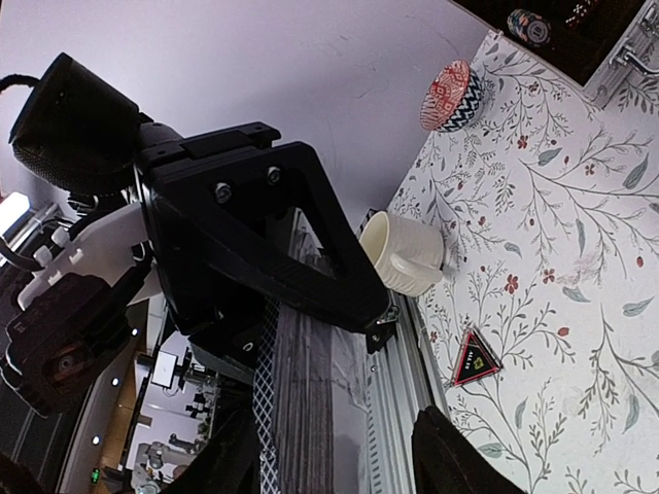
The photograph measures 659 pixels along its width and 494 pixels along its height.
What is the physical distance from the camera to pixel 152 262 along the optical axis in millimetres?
145

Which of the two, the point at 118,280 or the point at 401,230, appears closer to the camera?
the point at 118,280

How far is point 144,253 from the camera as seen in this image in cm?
14.2

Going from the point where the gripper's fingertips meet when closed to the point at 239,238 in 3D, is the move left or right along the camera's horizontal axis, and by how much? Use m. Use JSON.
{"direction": "left", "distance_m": 0.030}

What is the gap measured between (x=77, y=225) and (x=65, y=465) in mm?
5048

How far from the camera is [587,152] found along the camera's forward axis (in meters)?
0.254

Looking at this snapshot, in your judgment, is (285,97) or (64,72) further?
(285,97)

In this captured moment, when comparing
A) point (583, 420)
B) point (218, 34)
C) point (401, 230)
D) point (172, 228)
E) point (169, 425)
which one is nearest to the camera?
point (172, 228)

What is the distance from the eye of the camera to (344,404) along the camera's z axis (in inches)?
3.18

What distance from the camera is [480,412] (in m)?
0.289

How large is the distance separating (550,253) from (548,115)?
0.516ft

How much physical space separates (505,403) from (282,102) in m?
0.577

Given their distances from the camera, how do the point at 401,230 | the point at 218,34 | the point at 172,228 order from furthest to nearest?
the point at 218,34 → the point at 401,230 → the point at 172,228

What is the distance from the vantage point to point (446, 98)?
0.469 m

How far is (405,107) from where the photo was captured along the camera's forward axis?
61.1 cm

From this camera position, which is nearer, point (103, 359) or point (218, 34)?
point (103, 359)

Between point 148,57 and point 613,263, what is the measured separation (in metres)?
0.728

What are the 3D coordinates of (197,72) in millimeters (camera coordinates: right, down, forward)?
(-242, -312, 552)

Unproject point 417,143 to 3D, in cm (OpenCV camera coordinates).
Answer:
(16.9, -19.9, 65.4)

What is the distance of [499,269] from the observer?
1.092ft

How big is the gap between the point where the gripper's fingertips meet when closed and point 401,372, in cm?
37.8

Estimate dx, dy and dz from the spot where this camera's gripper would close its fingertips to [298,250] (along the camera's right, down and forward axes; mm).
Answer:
(-14, -50, 39)

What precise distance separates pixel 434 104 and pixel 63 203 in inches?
31.51

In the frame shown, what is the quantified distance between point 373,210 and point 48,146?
0.658 m

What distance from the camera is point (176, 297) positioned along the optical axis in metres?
0.138

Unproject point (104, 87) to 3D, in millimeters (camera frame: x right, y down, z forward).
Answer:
(-116, -81, 142)

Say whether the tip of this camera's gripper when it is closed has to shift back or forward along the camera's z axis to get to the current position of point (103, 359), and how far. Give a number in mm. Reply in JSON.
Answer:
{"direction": "forward", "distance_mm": 19}
